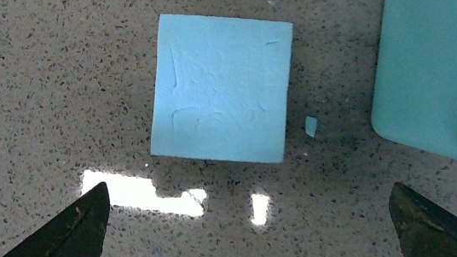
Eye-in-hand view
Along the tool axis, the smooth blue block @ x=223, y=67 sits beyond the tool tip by 2.3 in.
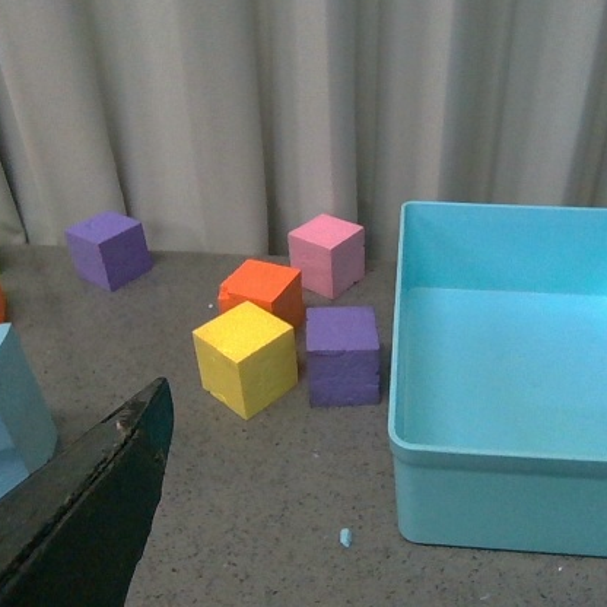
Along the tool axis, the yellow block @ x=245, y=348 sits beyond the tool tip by 11.2 in.
